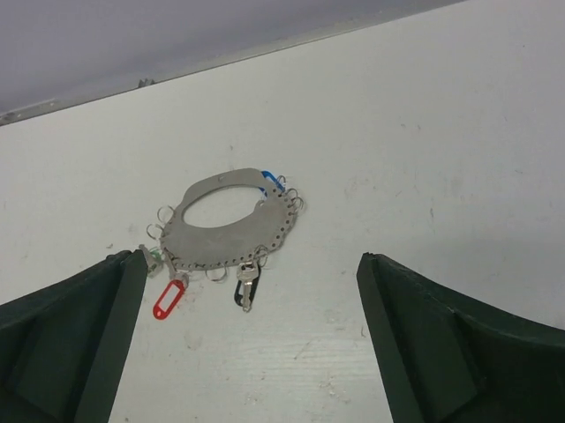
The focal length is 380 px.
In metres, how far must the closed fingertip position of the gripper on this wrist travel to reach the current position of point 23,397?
0.089

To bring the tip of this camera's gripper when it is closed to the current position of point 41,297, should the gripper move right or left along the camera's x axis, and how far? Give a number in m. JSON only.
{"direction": "left", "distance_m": 0.049}

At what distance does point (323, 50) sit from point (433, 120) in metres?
0.191

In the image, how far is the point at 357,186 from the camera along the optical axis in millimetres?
415

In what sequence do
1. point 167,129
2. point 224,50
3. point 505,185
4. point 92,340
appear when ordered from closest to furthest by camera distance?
point 92,340, point 505,185, point 167,129, point 224,50

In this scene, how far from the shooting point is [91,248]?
0.506 meters

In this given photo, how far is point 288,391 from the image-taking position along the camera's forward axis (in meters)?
0.347

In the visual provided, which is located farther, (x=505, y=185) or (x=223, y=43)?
(x=223, y=43)

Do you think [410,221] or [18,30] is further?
[18,30]

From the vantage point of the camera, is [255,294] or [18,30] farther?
[18,30]

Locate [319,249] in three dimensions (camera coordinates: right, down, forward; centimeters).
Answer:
(3.7, 3.9, 39.7)

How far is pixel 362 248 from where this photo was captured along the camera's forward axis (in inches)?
15.08

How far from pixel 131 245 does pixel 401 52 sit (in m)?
0.416

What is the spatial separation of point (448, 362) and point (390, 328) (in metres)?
0.034

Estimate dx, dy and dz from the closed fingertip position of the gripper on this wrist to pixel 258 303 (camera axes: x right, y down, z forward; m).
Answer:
(-0.013, 0.077, 0.244)

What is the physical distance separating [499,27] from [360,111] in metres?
0.178

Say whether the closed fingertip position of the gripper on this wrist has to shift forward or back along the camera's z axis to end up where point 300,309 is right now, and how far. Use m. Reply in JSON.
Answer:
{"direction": "forward", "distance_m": 0.228}

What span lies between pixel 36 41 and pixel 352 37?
507 millimetres

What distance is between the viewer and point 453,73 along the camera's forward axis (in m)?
0.437

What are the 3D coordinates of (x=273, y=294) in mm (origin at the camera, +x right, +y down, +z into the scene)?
(-10, 85, 392)

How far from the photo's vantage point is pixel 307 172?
0.445 metres

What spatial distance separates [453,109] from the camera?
1.370ft

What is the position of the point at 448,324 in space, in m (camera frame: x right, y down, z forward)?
(0.035, 0.024, 0.083)

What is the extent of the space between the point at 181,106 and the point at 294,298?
1.157 feet

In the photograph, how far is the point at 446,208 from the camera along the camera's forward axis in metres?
0.374

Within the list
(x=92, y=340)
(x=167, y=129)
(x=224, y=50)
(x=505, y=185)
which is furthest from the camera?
(x=224, y=50)

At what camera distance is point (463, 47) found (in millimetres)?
449
